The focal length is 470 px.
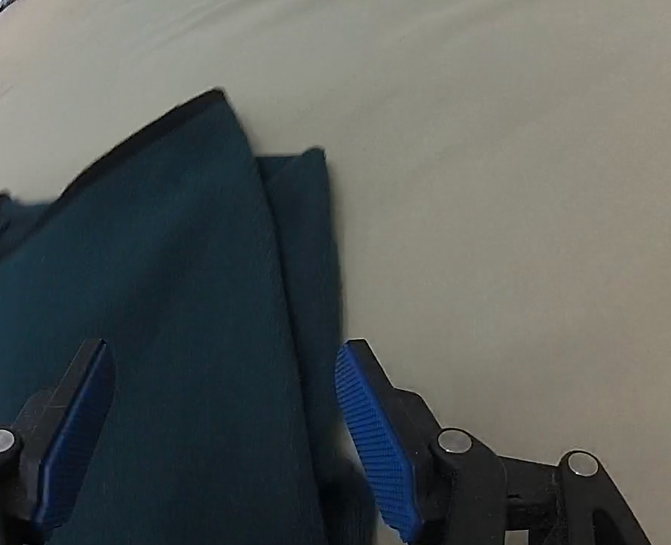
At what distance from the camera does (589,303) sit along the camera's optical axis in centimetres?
14.5

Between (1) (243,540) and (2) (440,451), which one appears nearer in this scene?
(2) (440,451)

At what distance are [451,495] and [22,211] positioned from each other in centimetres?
30.6

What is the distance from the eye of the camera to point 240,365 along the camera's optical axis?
0.17 meters

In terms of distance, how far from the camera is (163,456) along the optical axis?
0.15 m

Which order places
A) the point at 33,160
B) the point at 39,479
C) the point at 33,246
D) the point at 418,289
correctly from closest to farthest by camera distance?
1. the point at 39,479
2. the point at 418,289
3. the point at 33,246
4. the point at 33,160

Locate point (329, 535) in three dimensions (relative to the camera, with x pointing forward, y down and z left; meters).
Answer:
(0.132, 0.082, -0.002)

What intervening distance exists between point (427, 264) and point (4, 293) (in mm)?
232

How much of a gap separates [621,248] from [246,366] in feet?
0.47

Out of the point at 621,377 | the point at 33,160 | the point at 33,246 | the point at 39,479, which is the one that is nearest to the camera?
the point at 39,479

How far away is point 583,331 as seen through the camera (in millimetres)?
141

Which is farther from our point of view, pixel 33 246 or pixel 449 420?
pixel 33 246

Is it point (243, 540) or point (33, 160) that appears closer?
point (243, 540)

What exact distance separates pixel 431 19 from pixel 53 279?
25.7cm

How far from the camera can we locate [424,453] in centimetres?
8.2

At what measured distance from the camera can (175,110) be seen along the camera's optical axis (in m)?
0.25

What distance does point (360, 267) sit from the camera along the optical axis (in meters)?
0.18

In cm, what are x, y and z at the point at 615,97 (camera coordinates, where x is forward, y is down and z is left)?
(17.8, -7.4, -13.4)

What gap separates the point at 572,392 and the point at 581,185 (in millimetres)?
79

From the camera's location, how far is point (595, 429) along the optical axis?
4.95 inches

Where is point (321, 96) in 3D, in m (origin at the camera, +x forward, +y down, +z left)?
(0.235, -0.092, 0.005)

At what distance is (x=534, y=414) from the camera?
134 mm

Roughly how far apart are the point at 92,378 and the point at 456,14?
0.26 metres
